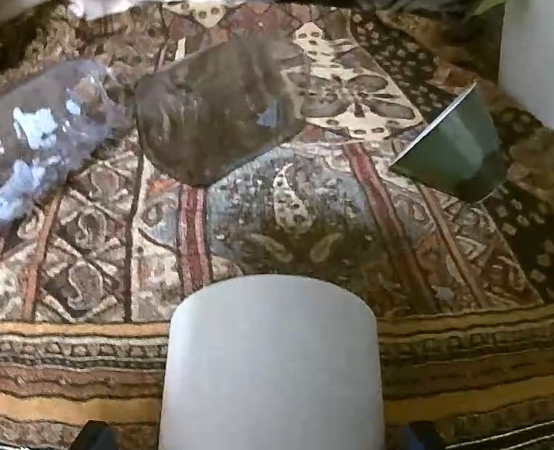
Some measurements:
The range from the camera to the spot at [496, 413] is 0.160 m.
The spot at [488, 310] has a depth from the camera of 0.199 m.
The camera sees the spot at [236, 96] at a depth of 0.232 m.
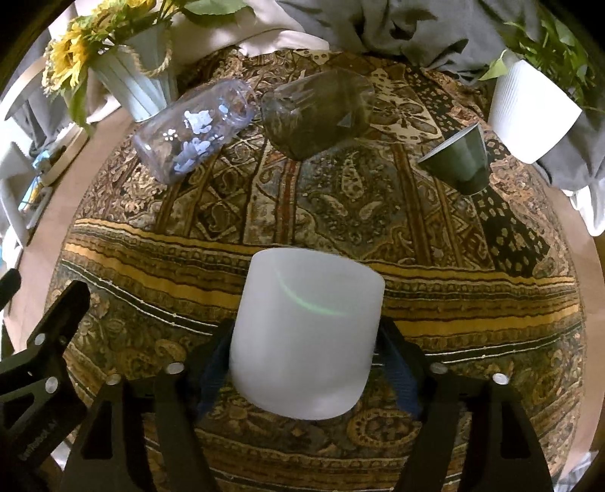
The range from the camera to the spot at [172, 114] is 0.150 m.
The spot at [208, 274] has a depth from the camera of 0.158 m.
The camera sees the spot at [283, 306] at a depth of 0.083 m.
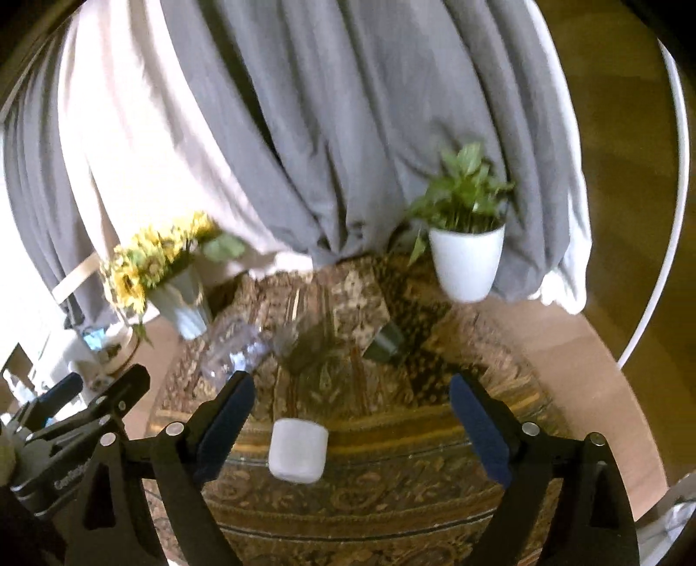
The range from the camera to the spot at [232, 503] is 0.246 m.
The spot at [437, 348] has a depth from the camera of 0.408 m.
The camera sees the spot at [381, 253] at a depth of 0.599 m.
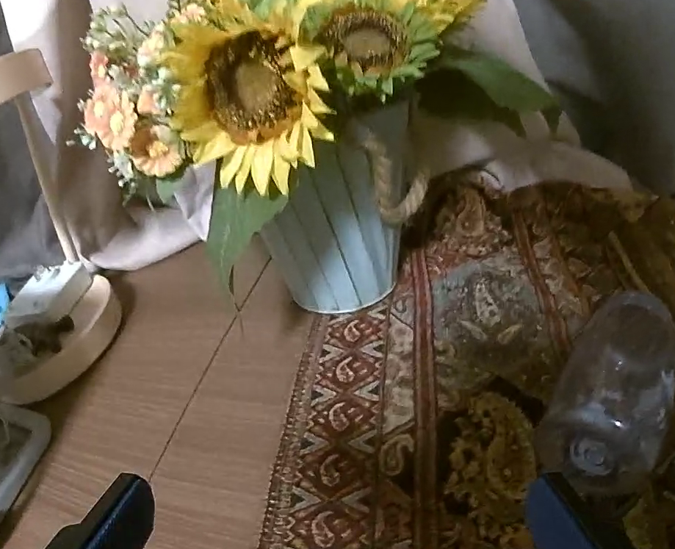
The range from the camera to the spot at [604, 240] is 0.396 m.
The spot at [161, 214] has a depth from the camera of 0.546 m.
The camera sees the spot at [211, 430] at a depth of 0.292 m.
